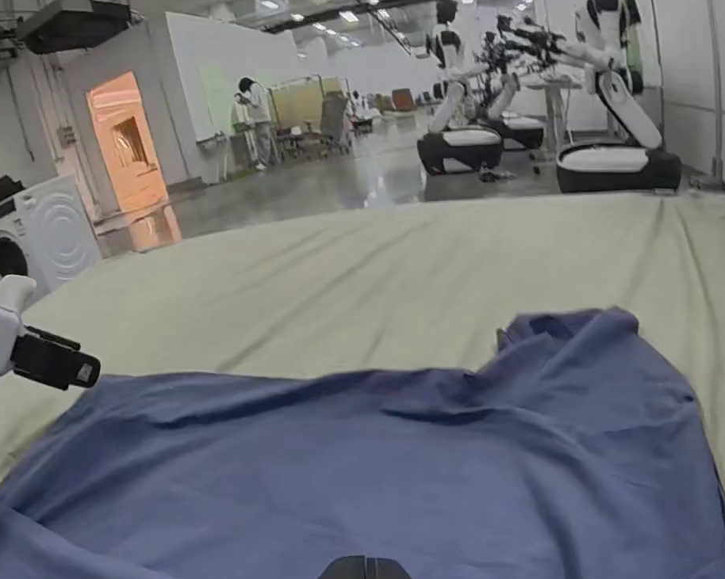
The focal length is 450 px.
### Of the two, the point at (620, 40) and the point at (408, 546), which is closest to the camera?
point at (408, 546)

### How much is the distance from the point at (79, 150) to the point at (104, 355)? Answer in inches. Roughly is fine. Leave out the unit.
330

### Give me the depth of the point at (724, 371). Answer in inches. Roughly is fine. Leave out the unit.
13

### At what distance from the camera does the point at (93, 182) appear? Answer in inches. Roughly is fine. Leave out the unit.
285

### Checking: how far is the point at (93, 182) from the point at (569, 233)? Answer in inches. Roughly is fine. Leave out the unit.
337

